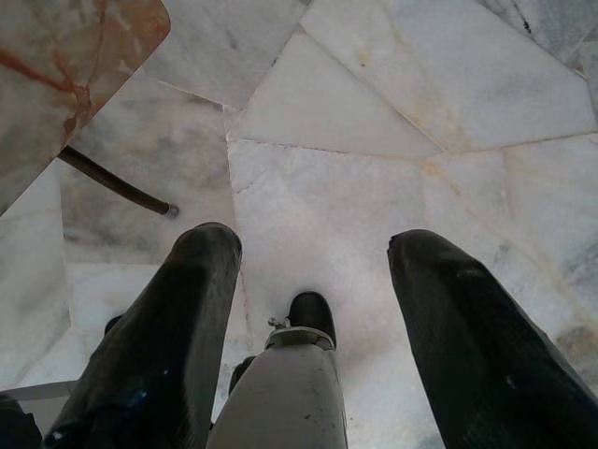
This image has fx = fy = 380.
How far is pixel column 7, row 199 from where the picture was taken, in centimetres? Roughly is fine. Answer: It's roughly 39 cm from the lens.
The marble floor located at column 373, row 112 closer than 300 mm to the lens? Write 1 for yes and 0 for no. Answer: 0
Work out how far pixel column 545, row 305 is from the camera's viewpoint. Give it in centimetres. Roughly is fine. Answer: That's 62 cm.
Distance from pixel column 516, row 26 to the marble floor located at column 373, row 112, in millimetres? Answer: I'd say 284 mm.
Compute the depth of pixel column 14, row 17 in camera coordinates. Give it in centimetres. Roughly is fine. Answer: Around 28 cm.
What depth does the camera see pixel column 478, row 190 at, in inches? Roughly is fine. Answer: Roughly 25 in.
